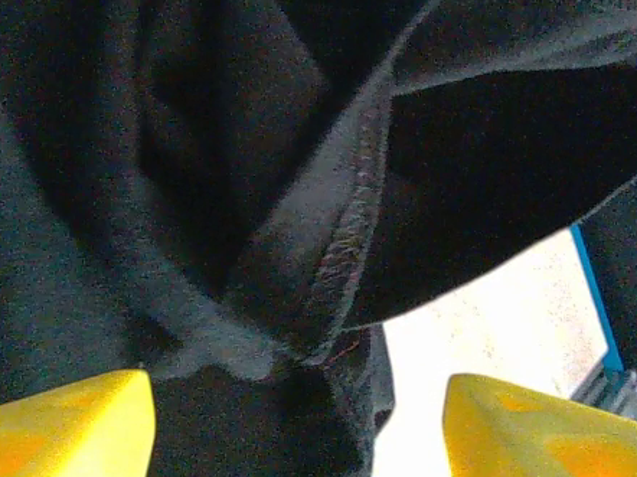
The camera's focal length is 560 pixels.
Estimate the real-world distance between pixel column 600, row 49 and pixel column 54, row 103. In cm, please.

about 11.6 cm

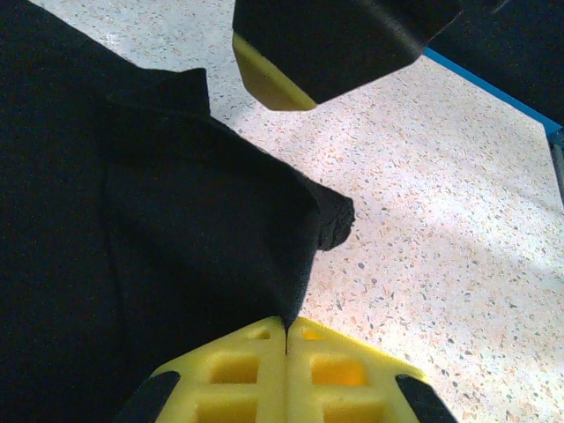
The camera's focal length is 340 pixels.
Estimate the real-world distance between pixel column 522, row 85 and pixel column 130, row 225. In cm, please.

about 50.6 cm

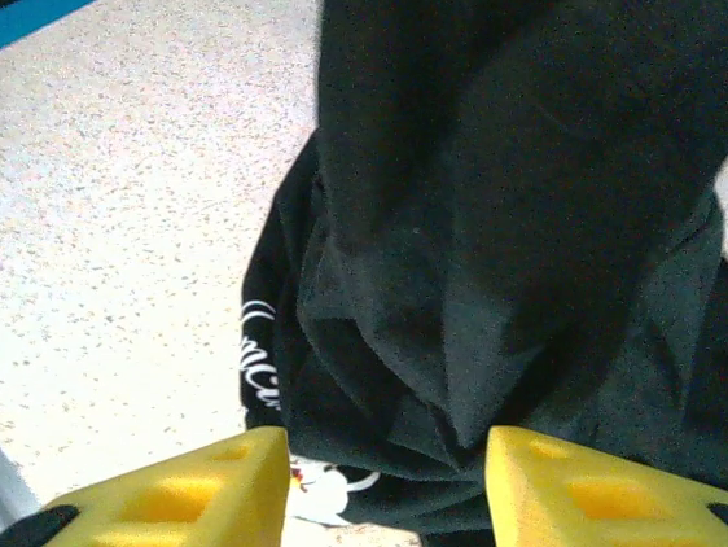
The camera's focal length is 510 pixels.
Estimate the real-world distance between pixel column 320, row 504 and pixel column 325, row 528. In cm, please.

about 4.6 cm

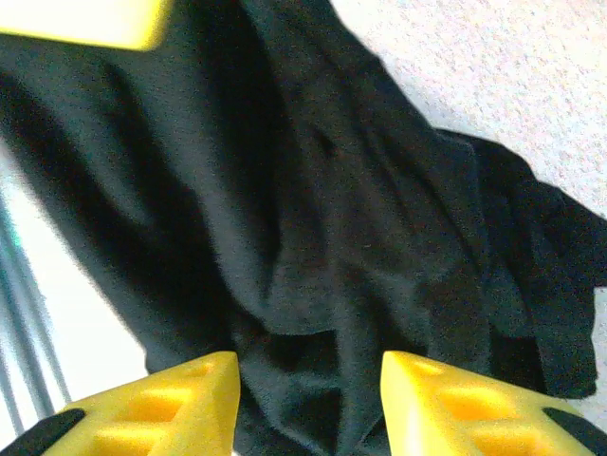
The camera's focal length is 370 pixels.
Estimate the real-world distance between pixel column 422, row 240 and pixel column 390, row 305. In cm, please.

about 2.1 cm

